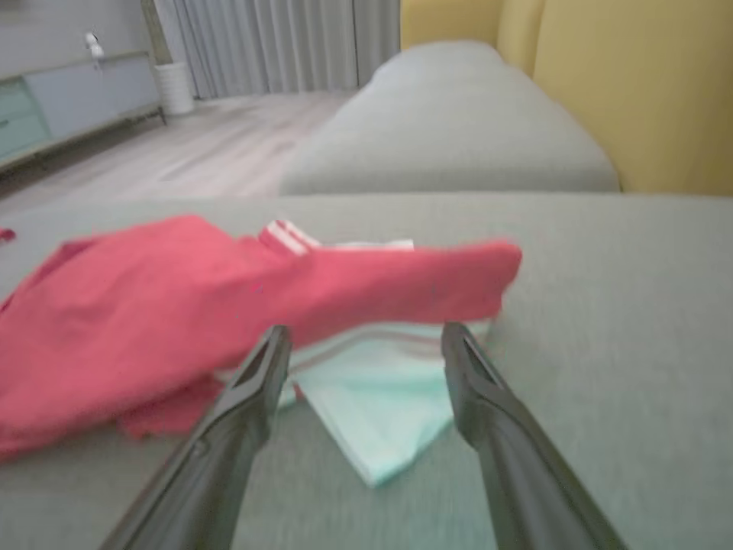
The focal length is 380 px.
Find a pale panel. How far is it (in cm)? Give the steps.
Position in the image: (375, 412)
Endpoints: (331, 434), (427, 325)
Size in pixels = √((427 − 331)² + (434 − 325)²) = 145 px
Physical size ≈ 6.9 cm
Distance = focal length × physical size / size in pixels = 380 × 6.9 / 145 = 18.1 cm
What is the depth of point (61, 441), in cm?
18.9
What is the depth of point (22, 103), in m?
1.820
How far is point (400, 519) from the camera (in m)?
0.149
